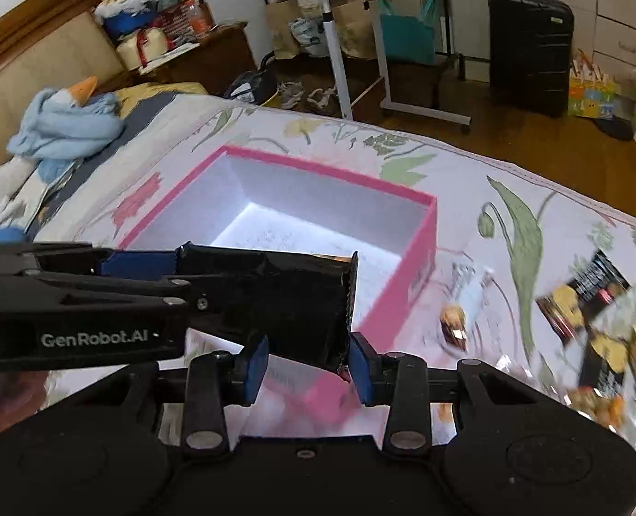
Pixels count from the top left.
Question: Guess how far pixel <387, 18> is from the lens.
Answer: 1.138m.

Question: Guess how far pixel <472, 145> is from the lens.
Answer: 1.152m.

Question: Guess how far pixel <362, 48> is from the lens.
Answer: 1.326m.

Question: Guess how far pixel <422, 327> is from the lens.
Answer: 0.332m.

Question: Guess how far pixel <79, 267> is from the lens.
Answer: 0.160m.

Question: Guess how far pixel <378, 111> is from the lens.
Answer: 1.338m.

